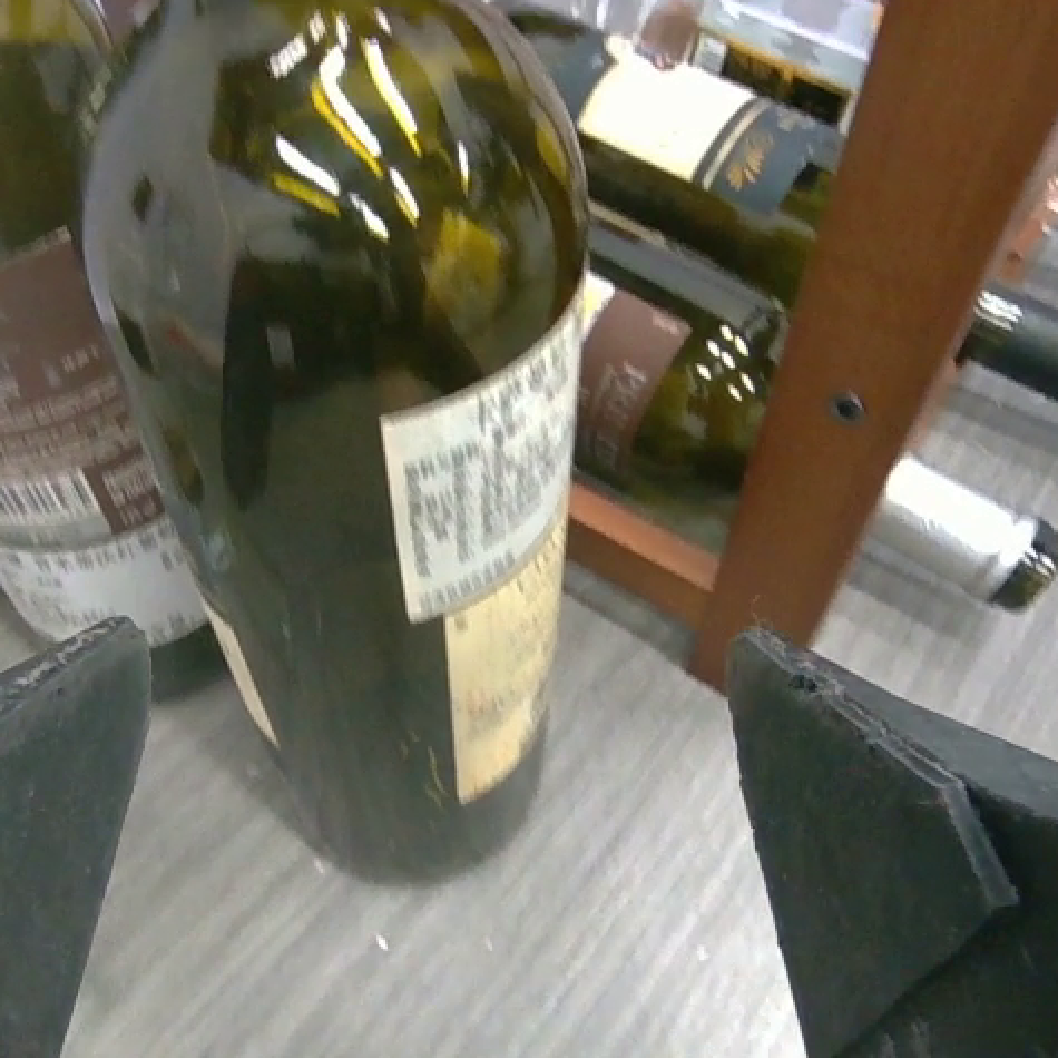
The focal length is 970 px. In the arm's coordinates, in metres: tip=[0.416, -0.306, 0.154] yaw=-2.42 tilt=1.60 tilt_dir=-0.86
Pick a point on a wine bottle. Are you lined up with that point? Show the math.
Wine bottle: pixel (332, 217)
Spot straight below the gripper: (477, 940)
Offset right in the image: about -0.007 m
Offset up in the image: about 0.016 m
Image right, in the arm's axes = (cos(yaw), sin(yaw)) = (cos(-2.42), sin(-2.42)) = (-0.751, -0.661)
Image up, in the arm's axes = (-sin(yaw), cos(yaw)) = (0.661, -0.751)
Move = offset right * image right + offset up * image up = -0.007 * (-0.751, -0.661) + 0.016 * (0.661, -0.751) = (0.016, -0.007) m
Goal = tip + move = (0.416, -0.306) + (0.016, -0.007) = (0.432, -0.313) m
Distance to move = sqrt(0.016^2 + (-0.007)^2) = 0.017 m
Lined up (within 0.02 m)? 0.017 < 0.02, so yes
